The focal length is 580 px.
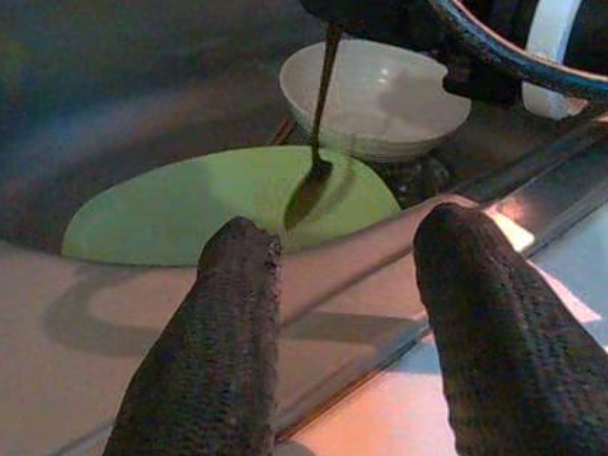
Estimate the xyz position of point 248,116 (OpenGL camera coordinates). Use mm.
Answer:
(-48, 97, -494)

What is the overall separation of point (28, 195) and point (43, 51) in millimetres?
105

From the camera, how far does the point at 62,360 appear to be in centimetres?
12.9

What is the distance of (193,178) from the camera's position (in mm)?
426

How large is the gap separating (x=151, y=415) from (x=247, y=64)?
49.4 cm

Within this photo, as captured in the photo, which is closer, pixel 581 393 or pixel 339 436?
pixel 581 393

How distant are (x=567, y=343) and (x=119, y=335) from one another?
0.10 m

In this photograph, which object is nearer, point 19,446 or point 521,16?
point 19,446

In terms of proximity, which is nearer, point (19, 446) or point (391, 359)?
point (19, 446)

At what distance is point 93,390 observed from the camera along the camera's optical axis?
0.408 ft

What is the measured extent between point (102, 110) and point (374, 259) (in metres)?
0.36

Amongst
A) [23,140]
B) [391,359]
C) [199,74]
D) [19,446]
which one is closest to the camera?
[19,446]

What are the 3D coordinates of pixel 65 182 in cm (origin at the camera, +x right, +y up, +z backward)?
(-17.5, 3.3, -41.7)

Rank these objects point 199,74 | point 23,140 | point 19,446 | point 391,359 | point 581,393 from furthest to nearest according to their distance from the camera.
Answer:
point 199,74 → point 23,140 → point 391,359 → point 19,446 → point 581,393

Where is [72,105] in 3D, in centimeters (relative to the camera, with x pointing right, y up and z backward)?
(-18.1, 9.6, -43.9)

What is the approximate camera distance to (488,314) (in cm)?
7.4

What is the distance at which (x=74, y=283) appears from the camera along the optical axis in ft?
0.48

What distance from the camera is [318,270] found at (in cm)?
15.2

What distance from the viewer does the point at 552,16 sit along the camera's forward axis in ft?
0.56

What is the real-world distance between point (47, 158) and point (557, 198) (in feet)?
1.19

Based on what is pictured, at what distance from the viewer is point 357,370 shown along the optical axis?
0.13m

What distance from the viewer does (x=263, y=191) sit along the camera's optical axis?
0.42 m

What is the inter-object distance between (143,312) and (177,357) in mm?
79
